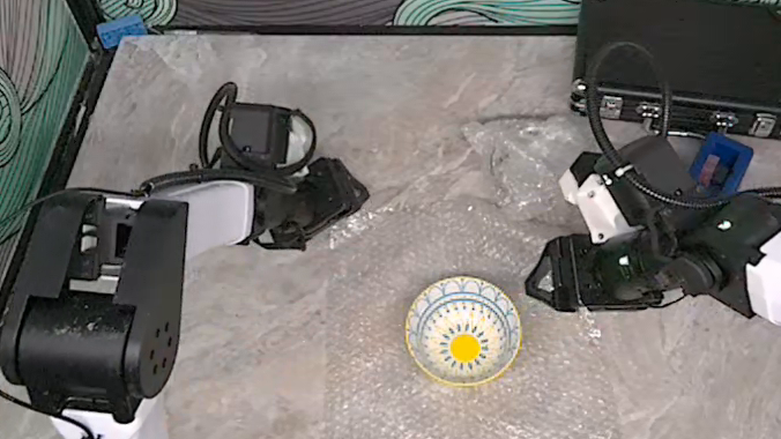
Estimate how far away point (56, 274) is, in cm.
53.7
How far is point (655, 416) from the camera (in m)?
0.88
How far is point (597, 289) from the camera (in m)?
0.75
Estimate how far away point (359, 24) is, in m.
1.27
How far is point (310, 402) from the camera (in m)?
0.89
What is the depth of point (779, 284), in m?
0.57
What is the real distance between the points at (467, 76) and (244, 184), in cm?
50.9
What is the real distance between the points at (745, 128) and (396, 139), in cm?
45.5
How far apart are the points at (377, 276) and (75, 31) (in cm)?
61.7
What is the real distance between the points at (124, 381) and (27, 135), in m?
0.70
